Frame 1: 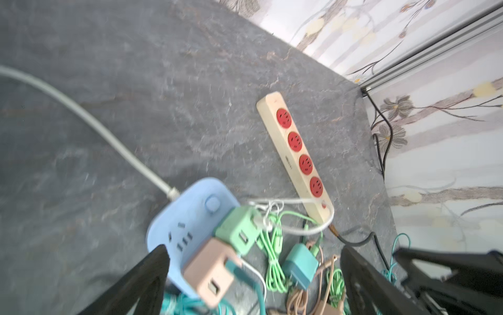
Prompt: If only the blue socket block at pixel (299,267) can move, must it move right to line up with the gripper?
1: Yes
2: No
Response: 2

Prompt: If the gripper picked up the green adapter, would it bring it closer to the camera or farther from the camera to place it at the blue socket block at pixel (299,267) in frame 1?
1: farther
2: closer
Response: 1

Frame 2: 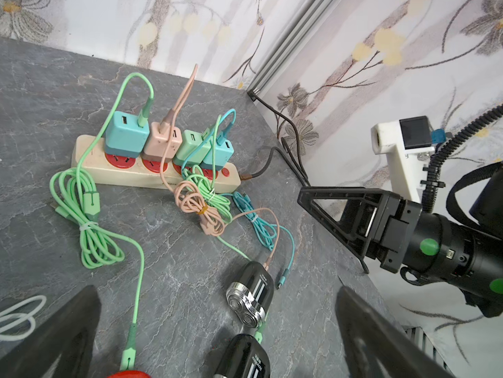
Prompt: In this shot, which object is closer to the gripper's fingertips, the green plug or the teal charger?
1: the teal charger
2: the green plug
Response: 2

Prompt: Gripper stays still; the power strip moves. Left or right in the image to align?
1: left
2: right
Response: 2

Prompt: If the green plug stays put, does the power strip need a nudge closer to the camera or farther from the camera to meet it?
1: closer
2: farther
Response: 1

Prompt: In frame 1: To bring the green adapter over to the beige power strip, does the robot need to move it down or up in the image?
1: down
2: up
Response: 2

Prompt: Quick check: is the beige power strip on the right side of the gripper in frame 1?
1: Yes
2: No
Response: 1

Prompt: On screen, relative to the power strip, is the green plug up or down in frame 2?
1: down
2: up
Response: 1

